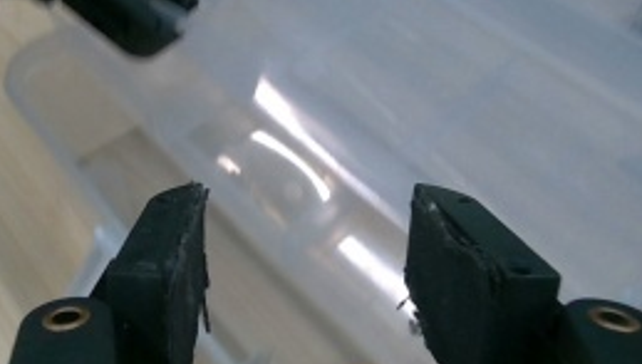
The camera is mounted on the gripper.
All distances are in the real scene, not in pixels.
- What's the length of the vector from pixel (402, 290) to pixel (489, 360)?
- 0.274 meters
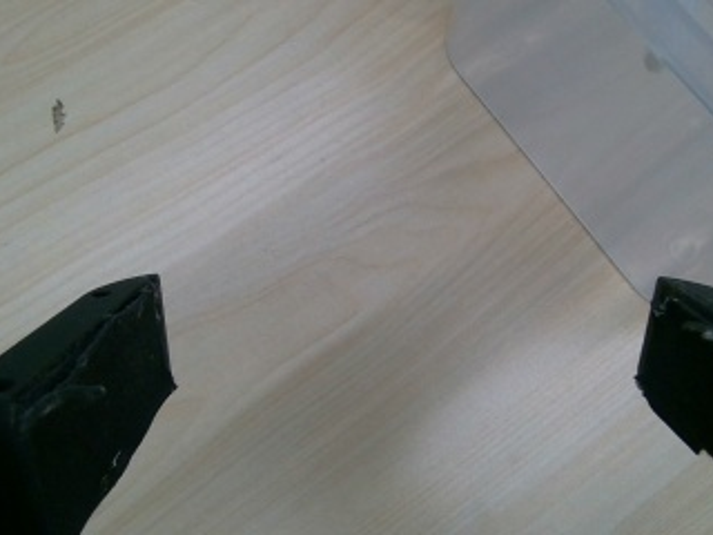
- What's the length of the vector from pixel (239, 304) to pixel (328, 284)?
- 0.038 meters
